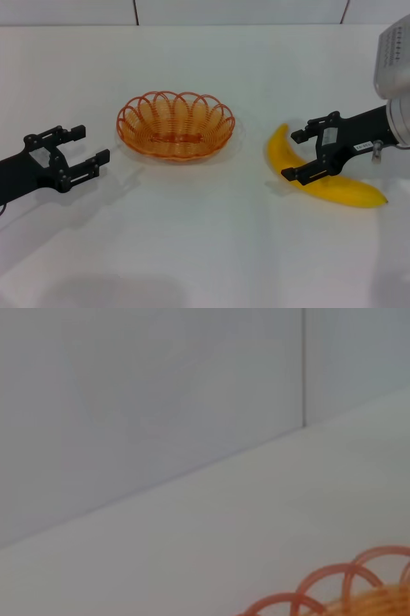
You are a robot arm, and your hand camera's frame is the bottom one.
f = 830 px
camera to the point at (231, 511) distance pls
Use millimetres.
~529 mm.
From where this photo was taken, how far away is the point at (138, 483) (millimetres)?
~557 mm.
Depth reading at the point at (263, 521) (millimetres)?
~514 mm.
In this picture, how far from the camera is the point at (103, 574) (millimetres)?
~457 mm.
Find the distance between the point at (154, 518) and the point at (263, 521). Use millimetres.
~69 mm.
Of the point at (85, 453) and the point at (237, 465), which one is farther from the camera?
The point at (237, 465).
